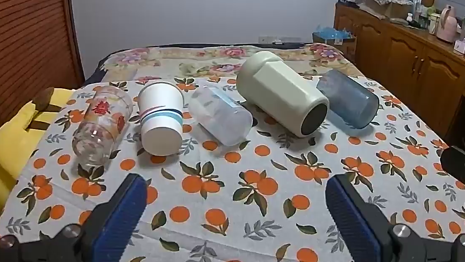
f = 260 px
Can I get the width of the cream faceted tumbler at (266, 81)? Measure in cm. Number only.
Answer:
7.4
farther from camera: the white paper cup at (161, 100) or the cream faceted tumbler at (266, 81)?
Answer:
cream faceted tumbler
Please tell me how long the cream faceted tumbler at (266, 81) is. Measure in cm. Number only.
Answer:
15.0
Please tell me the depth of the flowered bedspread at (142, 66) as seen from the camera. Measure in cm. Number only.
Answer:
123.1
